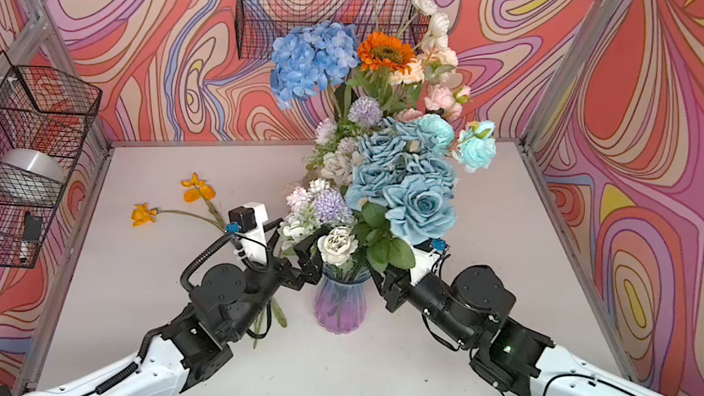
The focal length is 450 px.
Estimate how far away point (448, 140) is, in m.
0.728
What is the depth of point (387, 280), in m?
0.658
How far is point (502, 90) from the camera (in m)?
1.174
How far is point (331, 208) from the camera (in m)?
0.691
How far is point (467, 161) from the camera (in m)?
0.711
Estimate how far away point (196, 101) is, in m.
1.181
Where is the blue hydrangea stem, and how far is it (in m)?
(303, 63), 0.726 m
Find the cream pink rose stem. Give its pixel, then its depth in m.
(440, 64), 0.855 m
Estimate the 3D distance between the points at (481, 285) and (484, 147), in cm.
24.1
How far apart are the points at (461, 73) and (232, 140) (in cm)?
64.0
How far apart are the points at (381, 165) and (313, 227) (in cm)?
15.4
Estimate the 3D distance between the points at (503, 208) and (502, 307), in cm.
62.2
